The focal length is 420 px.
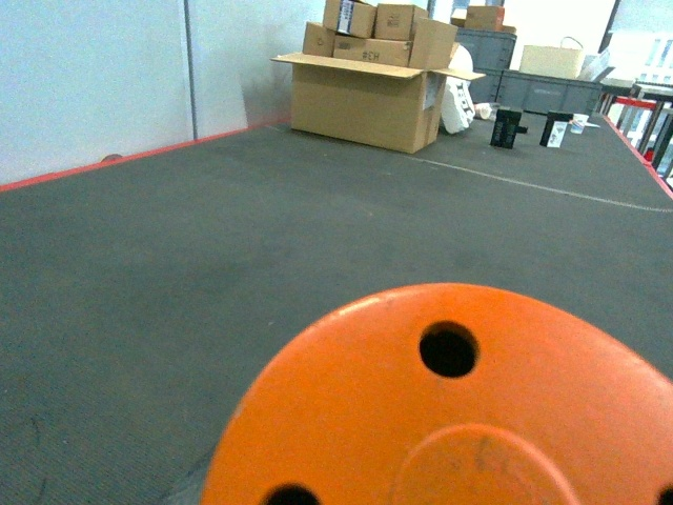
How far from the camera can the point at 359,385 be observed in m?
0.069

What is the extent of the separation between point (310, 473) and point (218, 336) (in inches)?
18.01

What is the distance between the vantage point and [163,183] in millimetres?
934

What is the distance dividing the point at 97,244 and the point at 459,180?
34.88 inches

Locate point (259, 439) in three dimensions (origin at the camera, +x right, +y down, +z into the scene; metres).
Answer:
(-0.013, 0.028, 0.065)

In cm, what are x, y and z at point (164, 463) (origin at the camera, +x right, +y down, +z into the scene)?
(-14.8, 16.7, 34.4)

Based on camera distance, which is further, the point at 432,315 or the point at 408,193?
the point at 408,193

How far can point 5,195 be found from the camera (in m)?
0.800

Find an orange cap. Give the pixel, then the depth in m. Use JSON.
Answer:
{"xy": [442, 411], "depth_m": 0.066}

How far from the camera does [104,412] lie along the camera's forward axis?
15.05 inches

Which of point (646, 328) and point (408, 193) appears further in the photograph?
point (408, 193)

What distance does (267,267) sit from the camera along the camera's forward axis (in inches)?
25.46

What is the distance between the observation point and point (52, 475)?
327mm

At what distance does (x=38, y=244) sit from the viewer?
64.5 cm

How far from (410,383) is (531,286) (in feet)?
2.221

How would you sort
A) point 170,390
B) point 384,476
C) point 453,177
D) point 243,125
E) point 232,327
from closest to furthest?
point 384,476 < point 170,390 < point 232,327 < point 453,177 < point 243,125

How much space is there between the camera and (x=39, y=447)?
1.138ft

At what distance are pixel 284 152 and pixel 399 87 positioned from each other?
0.409 metres
